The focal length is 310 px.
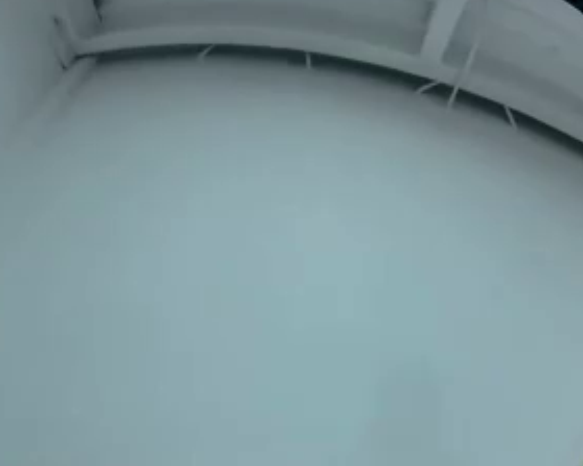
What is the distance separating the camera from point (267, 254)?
3.983 ft

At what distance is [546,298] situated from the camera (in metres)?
1.012

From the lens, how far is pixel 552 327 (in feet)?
3.077

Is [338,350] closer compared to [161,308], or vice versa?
[338,350]

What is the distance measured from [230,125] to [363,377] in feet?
4.202

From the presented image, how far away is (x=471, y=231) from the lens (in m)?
1.203

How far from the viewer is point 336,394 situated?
0.911 metres

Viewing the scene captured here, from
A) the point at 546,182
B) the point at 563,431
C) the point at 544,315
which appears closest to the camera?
the point at 563,431

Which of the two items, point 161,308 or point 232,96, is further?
point 232,96

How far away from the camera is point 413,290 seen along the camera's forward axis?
42.52 inches

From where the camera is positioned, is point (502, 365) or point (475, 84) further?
point (475, 84)

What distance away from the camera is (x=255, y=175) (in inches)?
55.99

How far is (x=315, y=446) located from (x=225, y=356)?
422 millimetres

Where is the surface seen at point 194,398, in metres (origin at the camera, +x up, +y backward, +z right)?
(-0.512, -0.974, -0.350)

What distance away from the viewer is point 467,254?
1.143m

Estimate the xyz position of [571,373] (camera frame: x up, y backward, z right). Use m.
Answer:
(-0.484, -0.821, 1.091)

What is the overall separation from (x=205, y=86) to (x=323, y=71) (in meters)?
0.620

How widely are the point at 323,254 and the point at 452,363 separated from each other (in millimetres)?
618

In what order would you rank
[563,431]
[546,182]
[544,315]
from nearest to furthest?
1. [563,431]
2. [544,315]
3. [546,182]

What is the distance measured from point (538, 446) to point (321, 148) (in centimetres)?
153.6

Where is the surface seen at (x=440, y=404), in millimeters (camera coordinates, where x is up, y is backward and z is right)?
(-548, -836, 471)

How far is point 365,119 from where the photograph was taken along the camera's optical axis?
5.223 feet

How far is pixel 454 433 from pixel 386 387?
291 mm
